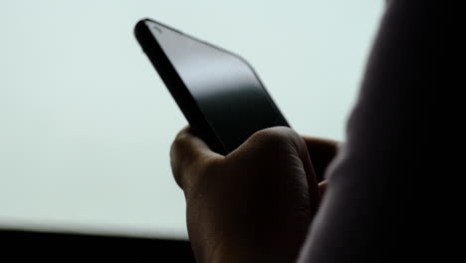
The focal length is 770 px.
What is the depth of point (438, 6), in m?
0.244
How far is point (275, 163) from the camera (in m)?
0.358
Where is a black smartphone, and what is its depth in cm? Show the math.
Location: (210, 87)
Opposite edges: (138, 23), (262, 129)
Apparent size = √((262 - 138)² + (129 - 23)²) = 163 px
True size ≈ 10.2 cm
Distance = focal length × true size / apparent size = 770 × 10.2 / 163 = 48.2 cm
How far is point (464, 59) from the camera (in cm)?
24.2
